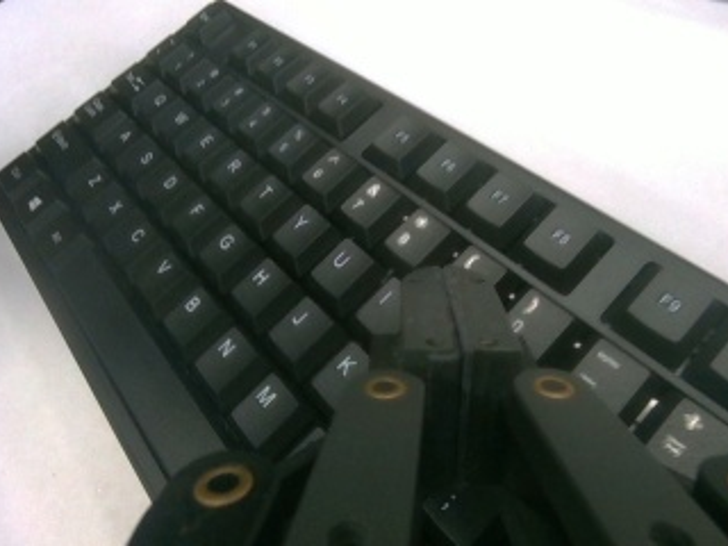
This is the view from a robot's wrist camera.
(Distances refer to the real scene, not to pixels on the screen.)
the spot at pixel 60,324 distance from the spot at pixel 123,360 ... 0.04 m.
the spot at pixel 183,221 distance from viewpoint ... 0.16 m.
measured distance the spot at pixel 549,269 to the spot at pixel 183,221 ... 0.11 m.
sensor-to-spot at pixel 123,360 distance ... 0.14 m.
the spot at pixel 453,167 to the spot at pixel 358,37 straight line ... 0.11 m.
